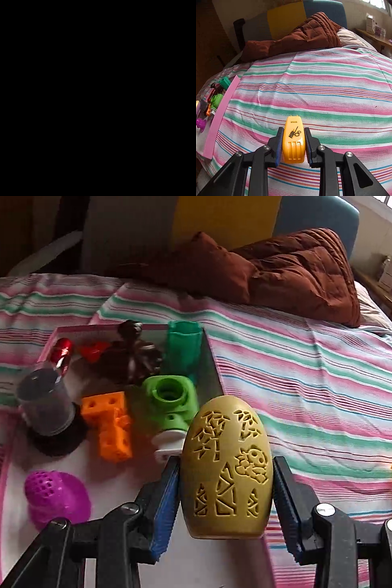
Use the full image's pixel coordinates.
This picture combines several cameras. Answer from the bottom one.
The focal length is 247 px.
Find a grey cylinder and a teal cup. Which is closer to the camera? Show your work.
Grey cylinder: at (45, 403), depth ≈ 14.2 cm
Teal cup: at (184, 347), depth ≈ 23.8 cm
Comparison: 14.2 < 23.8
Closer: grey cylinder
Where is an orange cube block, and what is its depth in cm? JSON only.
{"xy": [110, 429], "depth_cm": 17.7}
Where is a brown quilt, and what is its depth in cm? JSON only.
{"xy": [272, 272], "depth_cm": 42.4}
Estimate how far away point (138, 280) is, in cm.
40.4
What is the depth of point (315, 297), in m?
0.438
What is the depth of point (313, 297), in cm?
43.7
